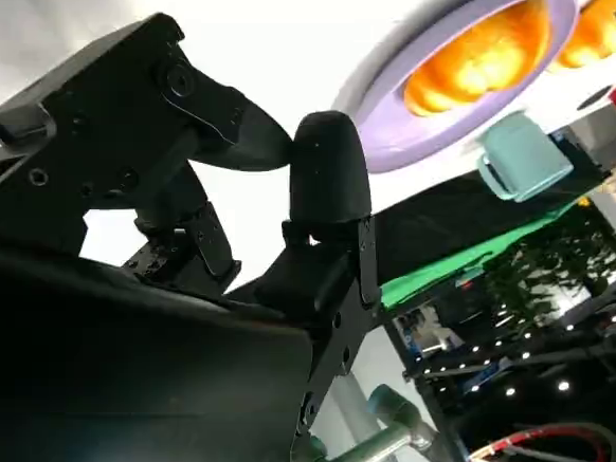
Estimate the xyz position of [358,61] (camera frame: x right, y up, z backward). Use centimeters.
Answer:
(3.1, 10.6, -25.7)

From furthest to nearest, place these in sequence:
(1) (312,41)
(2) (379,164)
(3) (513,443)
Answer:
(3) (513,443) → (2) (379,164) → (1) (312,41)

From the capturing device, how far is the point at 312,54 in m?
0.24

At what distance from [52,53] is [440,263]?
2.989ft

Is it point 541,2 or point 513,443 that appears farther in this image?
point 513,443

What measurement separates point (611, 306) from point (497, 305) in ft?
4.58

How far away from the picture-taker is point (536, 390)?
480.6cm

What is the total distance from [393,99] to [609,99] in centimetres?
61.2

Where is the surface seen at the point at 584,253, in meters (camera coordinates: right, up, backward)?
(2.589, -0.209, -3.775)

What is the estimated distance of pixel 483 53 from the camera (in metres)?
0.25

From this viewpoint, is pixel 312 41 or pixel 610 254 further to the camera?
pixel 610 254

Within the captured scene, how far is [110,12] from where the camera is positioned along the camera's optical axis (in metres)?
0.17

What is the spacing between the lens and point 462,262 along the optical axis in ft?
3.46

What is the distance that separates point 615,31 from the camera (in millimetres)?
329

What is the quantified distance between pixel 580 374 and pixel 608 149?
362.9 centimetres

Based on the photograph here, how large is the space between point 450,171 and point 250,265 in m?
0.33

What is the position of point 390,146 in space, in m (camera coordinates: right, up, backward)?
(0.076, 0.078, -0.381)

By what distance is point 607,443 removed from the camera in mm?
3856

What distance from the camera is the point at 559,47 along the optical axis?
317 millimetres

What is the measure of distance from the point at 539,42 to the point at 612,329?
4999mm

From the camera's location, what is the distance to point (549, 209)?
101.2 cm

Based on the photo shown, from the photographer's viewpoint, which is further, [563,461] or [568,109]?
[563,461]

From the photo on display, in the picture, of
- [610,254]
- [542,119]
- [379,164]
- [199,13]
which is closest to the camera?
[199,13]
